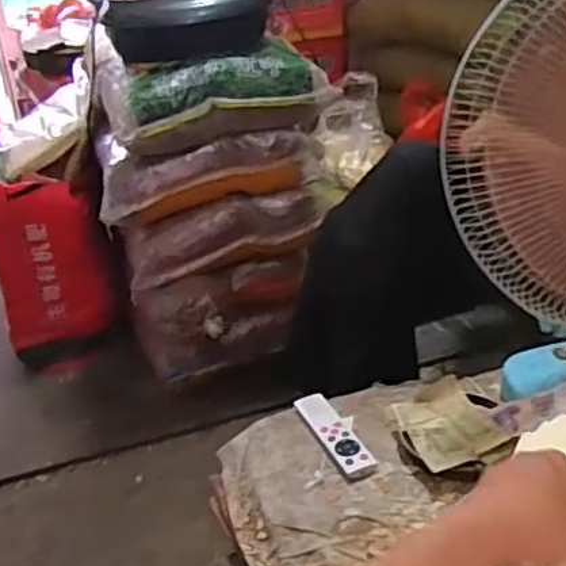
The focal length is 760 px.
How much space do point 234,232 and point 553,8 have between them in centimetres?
93.3

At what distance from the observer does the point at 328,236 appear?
4.192 feet

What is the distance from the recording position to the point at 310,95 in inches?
60.88

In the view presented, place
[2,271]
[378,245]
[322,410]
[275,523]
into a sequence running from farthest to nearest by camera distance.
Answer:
[2,271], [378,245], [322,410], [275,523]

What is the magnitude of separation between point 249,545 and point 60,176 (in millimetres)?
1274

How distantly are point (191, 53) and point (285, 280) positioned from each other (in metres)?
0.526

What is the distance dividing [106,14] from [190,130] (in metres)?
0.271

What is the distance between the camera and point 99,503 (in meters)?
1.480

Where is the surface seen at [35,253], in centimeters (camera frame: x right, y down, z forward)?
(-58.9, -6.9, 180.9)

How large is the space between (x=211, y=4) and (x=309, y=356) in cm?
75.5

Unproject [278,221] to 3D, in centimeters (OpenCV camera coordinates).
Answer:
(-1.1, -12.9, 161.4)

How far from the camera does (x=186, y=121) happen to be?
145.1 cm

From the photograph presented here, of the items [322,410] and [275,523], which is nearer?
[275,523]

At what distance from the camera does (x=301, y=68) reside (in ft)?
4.963

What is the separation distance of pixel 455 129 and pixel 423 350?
1.219 m

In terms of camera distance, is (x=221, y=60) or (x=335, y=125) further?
(x=335, y=125)

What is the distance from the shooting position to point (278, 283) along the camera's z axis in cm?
172.2

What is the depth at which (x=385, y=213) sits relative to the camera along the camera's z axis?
122.8cm

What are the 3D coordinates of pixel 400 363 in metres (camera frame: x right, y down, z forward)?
(0.197, 0.136, 1.292)

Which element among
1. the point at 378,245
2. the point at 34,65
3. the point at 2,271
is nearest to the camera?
the point at 378,245

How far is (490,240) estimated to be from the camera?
0.865 metres

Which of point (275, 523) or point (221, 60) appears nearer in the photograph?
point (275, 523)

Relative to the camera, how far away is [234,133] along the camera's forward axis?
155.5 centimetres
